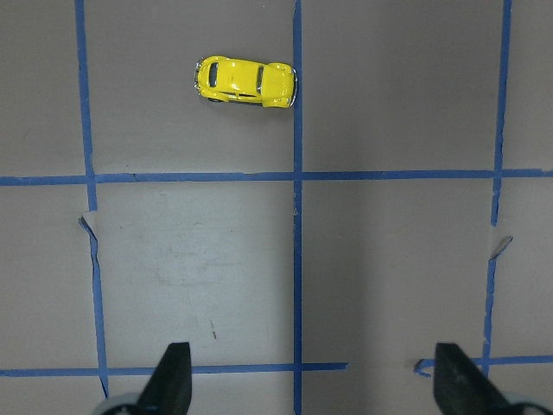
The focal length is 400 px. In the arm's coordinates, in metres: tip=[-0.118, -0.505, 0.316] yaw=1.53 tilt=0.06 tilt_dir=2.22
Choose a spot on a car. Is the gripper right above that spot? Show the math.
Car: pixel (223, 79)
Spot straight below the gripper: (279, 236)
Gap right in the image ≈ -0.057 m
Gap up in the image ≈ 0.177 m
Image right, in the arm's axes = (cos(yaw), sin(yaw)) = (cos(1.53), sin(1.53)) = (0.041, 0.999)
Image up, in the arm's axes = (-sin(yaw), cos(yaw)) = (-0.999, 0.041)
Move = gap right × image right + gap up × image up = -0.057 × (0.041, 0.999) + 0.177 × (-0.999, 0.041) = (-0.179, -0.050) m
Goal = tip + move = (-0.118, -0.505) + (-0.179, -0.050) = (-0.297, -0.555) m
Length of the move = √((-0.179)² + (-0.050)²) = 0.186 m
Lined up (within 0.02 m)? 0.186 ≥ 0.02, so no
